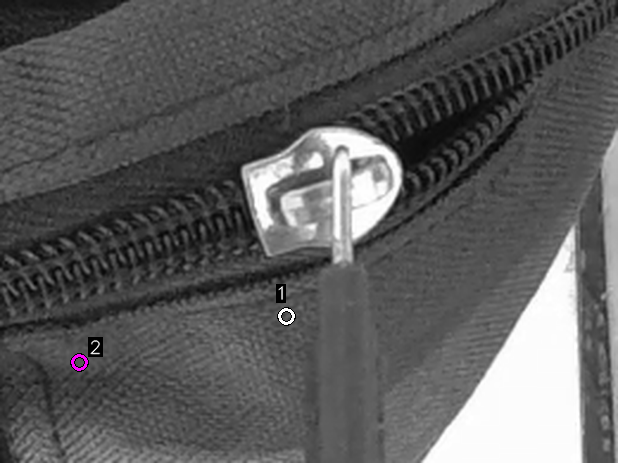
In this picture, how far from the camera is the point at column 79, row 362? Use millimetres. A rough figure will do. 134 mm
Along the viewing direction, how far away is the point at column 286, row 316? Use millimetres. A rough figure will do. 133 mm
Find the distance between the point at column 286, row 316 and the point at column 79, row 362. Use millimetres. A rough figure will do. 30 mm
